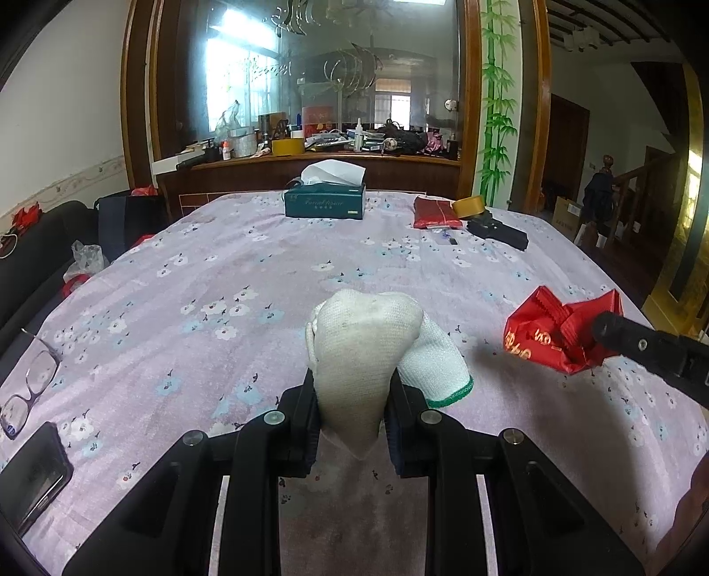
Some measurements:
- Point to the tissue box. Write "can't see it" for anything that's not in the picture.
- (324, 202)
